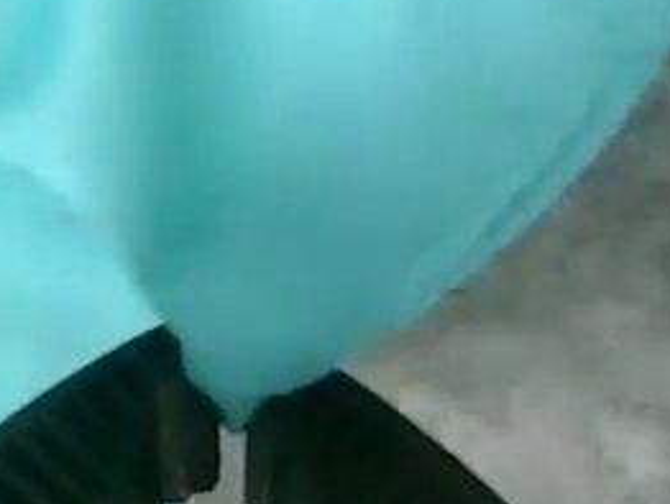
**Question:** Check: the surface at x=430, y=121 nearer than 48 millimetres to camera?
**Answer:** no

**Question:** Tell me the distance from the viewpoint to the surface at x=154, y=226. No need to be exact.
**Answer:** 118 millimetres

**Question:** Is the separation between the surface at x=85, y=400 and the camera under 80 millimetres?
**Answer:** no

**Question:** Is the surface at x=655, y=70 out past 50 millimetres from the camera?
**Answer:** yes

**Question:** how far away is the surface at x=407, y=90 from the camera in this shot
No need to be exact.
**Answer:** 108 millimetres

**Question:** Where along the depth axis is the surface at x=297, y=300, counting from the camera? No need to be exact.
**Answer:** 119 millimetres

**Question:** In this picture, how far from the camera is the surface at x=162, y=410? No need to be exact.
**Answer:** 116 millimetres

